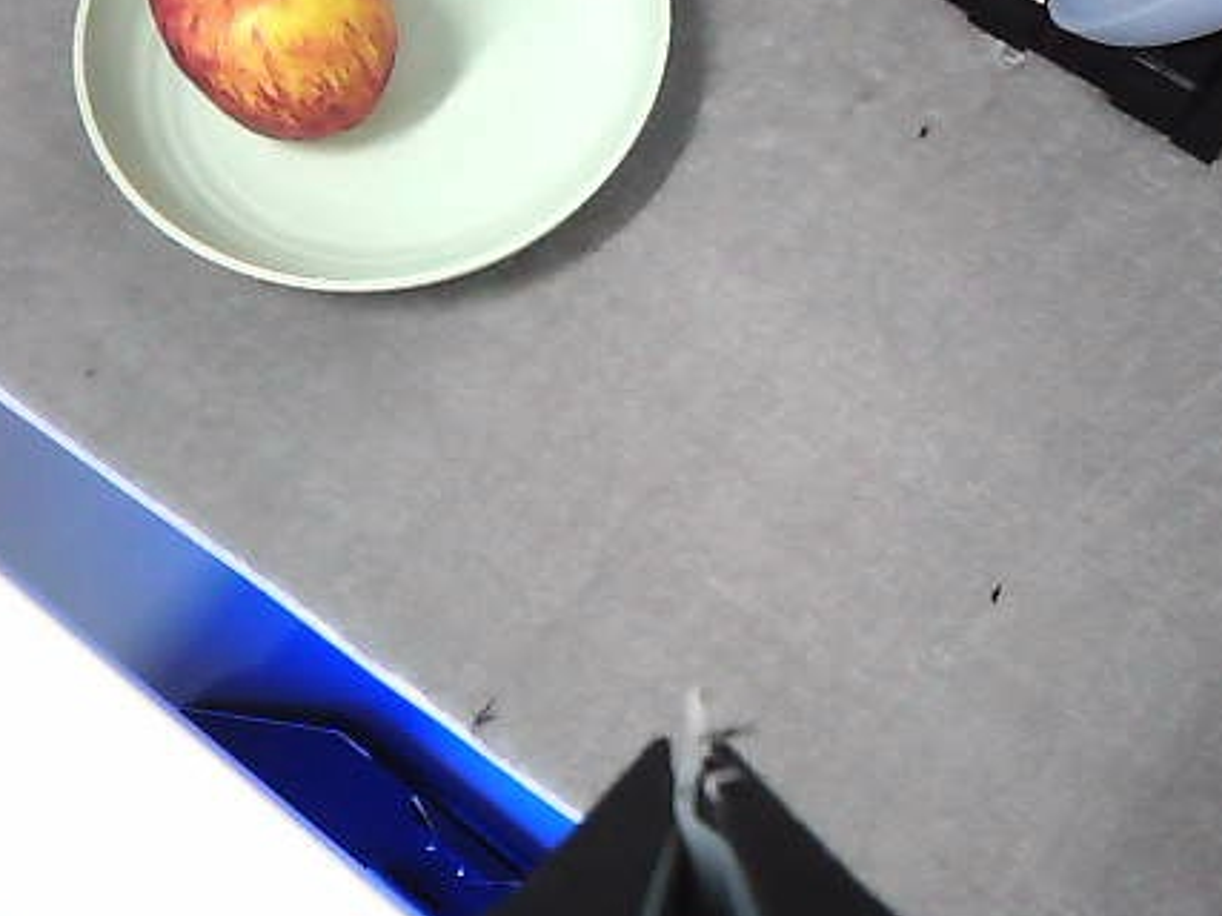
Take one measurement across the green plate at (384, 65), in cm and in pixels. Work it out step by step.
Actual size ≈ 19.1 cm
Endpoints: (75, 65), (662, 65)
Size in pixels = 662 - 75 = 587 px
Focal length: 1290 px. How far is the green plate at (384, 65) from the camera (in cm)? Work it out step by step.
Distance from the camera = focal length × actual size / size in pixels = 1290 × 19.1 / 587 = 42.0 cm
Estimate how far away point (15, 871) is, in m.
0.374
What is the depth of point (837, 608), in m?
0.402
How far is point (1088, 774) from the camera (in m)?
0.388
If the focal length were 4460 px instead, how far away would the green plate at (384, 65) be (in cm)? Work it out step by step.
Distance from the camera = focal length × actual size / size in pixels = 4460 × 19.1 / 587 = 145.1 cm
